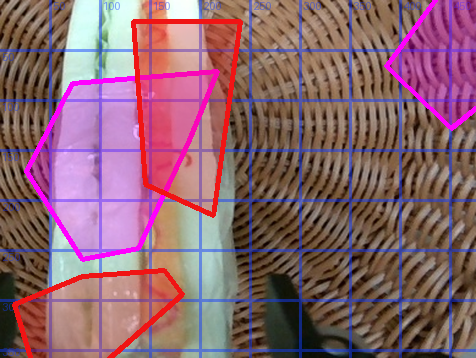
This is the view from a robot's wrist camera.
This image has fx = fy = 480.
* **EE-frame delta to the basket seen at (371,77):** right: 3.8 inches, up: 2.7 inches, forward: 2.1 inches
